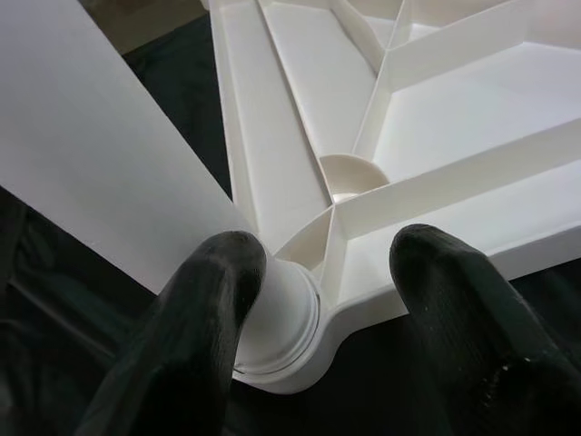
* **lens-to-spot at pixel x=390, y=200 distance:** 0.144 m
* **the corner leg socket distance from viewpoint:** 0.108 m
